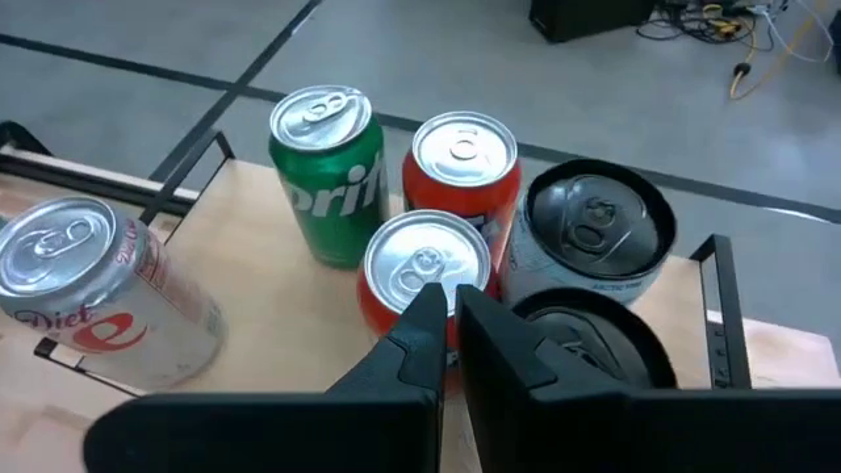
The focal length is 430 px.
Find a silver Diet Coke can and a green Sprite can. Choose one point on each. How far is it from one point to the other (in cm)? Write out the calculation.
Silver Diet Coke can: pixel (83, 292), depth ~ 18.3 cm
Green Sprite can: pixel (330, 163), depth ~ 22.8 cm
Gap across the image ~ 11.6 cm
Depth gap = 22.8 - 18.3 = 4.5 cm
Straight-line distance = sqrt(gap across the image**2 + depth gap**2) = sqrt(11.6**2 + 4.5**2) = 12.4 cm
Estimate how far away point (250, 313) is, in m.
0.30
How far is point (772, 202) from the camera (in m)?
1.58
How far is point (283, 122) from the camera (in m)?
0.23
